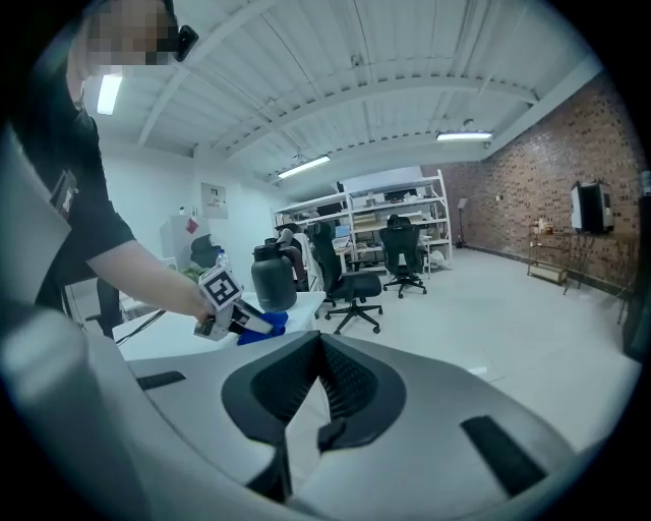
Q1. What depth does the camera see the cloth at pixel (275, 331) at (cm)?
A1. 35 cm.

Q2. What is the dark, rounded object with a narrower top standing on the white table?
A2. A bottle or flask

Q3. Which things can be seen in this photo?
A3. A person, a handheld device with a square marker, a dark bottle, a white table, office chairs, shelving, ceiling lights, a brick wall and gripper jaws are in view.

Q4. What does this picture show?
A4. A fisheye view past a gripper's jaws shows a person at a table holding a device with a black-and-white square marker, in a large white-ceilinged room with a brick wall.

